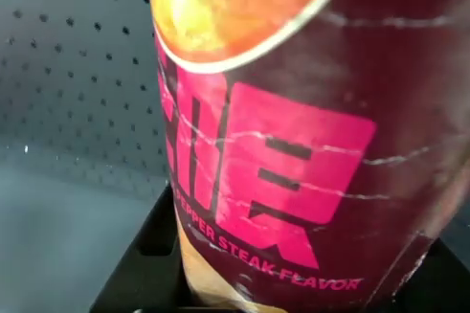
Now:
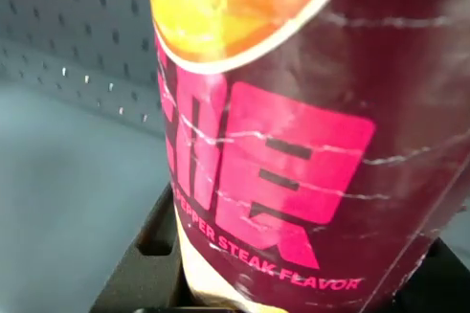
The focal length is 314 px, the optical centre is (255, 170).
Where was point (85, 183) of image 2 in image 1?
[59, 229]
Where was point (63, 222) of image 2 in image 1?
[45, 259]
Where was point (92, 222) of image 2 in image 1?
[67, 256]
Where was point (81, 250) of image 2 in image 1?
[61, 276]
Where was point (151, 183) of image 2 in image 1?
[110, 223]
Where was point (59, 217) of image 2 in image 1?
[42, 256]
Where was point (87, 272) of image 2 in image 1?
[67, 290]
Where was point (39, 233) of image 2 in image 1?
[27, 269]
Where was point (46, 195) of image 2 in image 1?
[29, 241]
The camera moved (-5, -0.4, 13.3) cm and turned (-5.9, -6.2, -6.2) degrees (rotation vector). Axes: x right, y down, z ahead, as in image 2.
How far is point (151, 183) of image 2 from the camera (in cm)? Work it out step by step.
In image 1: (110, 223)
Lens distortion: small
Corrected for the turn = (110, 223) rotated by (5.9, 6.2, 6.2) degrees = (148, 175)
Parallax in y = 175 − 183 = -8 px, too small to triangulate
Estimated depth ≈ 29.2 cm
